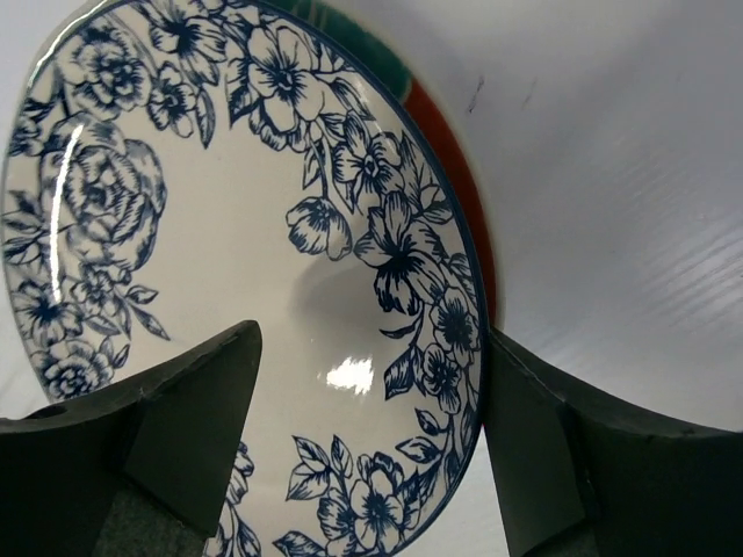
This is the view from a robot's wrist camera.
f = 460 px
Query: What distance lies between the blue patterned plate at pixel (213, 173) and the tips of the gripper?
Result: 85 mm
